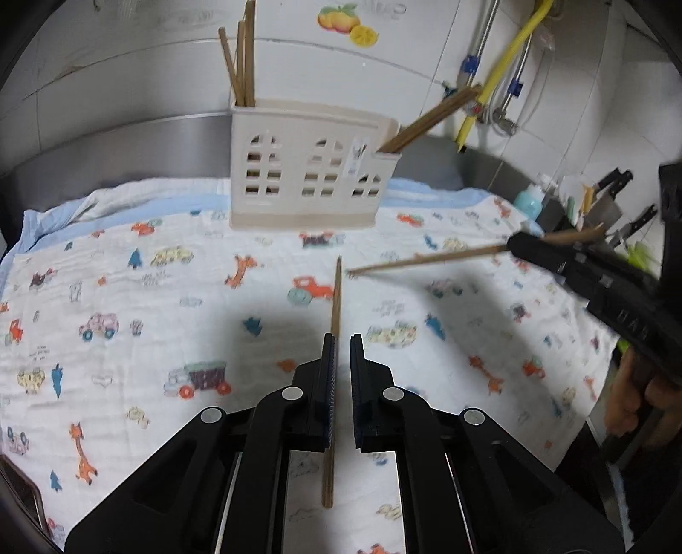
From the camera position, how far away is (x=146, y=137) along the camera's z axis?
0.233 meters

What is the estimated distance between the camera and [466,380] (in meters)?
0.218

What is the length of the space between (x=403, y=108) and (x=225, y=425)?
1.620ft

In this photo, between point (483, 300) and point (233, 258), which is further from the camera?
point (483, 300)

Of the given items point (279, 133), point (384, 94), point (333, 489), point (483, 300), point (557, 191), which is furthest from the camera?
point (557, 191)

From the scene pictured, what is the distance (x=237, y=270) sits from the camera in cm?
24.6

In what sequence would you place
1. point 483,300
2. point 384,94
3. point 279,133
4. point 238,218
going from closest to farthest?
point 279,133, point 238,218, point 483,300, point 384,94

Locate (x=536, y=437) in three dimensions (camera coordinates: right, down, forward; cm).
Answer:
(20.1, 16.9, 17.8)

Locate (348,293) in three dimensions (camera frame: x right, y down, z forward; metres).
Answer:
(0.004, 0.018, 0.260)

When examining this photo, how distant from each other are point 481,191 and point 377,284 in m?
0.423

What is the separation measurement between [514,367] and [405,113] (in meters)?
0.434

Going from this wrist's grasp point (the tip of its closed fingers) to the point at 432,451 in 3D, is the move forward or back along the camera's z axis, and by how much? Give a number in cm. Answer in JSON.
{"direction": "back", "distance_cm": 7.7}

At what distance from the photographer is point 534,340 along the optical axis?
0.908ft

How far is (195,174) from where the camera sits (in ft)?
1.006

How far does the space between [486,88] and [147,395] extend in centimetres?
68.3

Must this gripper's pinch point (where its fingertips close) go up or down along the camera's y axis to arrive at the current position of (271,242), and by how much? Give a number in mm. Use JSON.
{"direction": "up", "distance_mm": 72}

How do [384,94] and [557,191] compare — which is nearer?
[384,94]

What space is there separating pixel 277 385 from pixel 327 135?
22.7 centimetres

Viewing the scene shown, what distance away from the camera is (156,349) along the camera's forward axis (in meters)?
0.167

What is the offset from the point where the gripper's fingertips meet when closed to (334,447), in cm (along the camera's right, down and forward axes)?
(-0.6, 8.7, 2.6)

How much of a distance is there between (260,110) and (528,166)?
0.641 metres

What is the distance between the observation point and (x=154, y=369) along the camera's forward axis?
0.511 ft

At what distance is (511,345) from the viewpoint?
26.2 cm

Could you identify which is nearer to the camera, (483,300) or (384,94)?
(483,300)

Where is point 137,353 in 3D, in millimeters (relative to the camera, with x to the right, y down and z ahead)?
(-168, 63, 158)

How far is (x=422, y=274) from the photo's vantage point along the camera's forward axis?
0.309 metres

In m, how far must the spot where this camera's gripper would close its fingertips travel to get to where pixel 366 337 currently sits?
0.104
